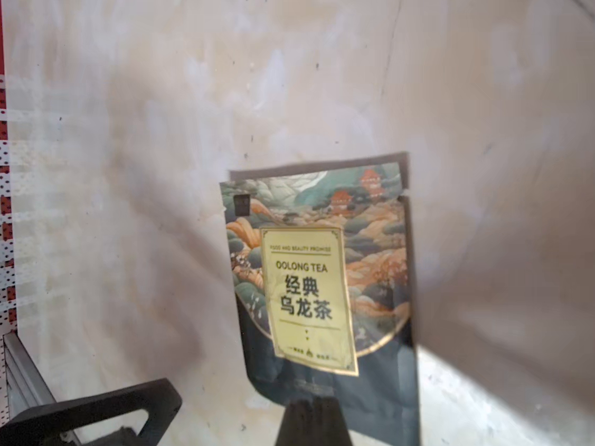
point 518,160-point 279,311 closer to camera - point 518,160
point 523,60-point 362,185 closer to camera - point 523,60
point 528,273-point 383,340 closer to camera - point 528,273
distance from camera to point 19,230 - 0.357 metres
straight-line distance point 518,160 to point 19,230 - 0.425 metres
